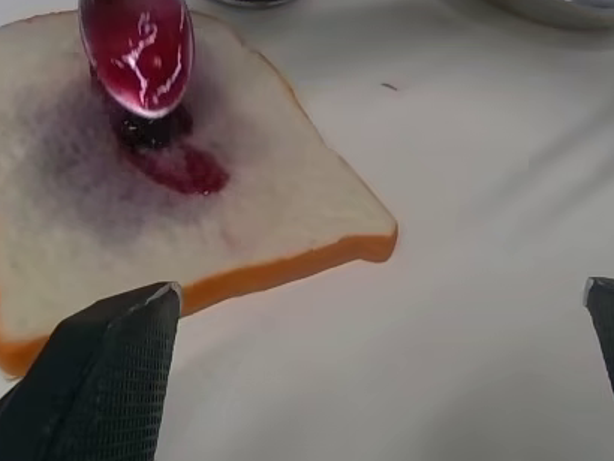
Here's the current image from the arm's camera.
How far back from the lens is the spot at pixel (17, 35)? 8.4 in
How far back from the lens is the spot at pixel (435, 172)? 8.2 in
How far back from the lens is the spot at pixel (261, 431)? 5.5 in
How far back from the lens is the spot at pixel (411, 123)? 8.9 in
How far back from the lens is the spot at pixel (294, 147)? 7.6 in
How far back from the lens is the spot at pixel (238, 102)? 8.0 in
